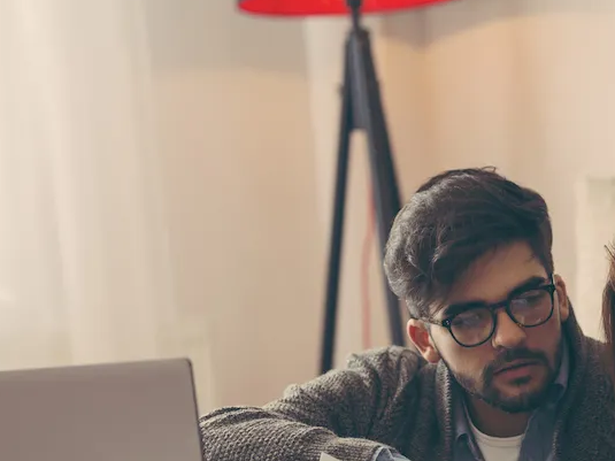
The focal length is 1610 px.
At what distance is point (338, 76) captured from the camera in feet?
11.1

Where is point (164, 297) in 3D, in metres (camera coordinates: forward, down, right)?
(3.16, 0.13, -0.27)

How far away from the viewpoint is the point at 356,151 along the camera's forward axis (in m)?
3.42

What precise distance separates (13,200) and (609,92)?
1.13 meters

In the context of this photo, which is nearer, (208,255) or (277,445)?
(277,445)

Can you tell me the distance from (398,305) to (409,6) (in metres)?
0.59

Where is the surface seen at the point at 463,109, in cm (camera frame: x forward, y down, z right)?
(337, -25, 33)

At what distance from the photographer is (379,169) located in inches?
122

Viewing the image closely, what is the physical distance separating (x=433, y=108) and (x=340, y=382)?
1689mm

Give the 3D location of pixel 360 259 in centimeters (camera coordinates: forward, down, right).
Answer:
(343, 6, 11)

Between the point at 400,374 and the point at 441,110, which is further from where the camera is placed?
the point at 441,110

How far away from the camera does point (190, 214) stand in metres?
3.33

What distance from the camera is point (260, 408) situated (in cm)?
177

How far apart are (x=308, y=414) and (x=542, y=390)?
0.31m

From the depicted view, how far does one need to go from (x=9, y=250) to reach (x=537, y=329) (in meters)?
1.60

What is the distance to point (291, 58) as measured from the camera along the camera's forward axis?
11.5 ft

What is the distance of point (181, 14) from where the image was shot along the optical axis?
3.35 meters

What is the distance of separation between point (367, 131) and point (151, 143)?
0.42m

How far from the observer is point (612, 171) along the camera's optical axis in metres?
3.06

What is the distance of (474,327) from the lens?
1595 mm
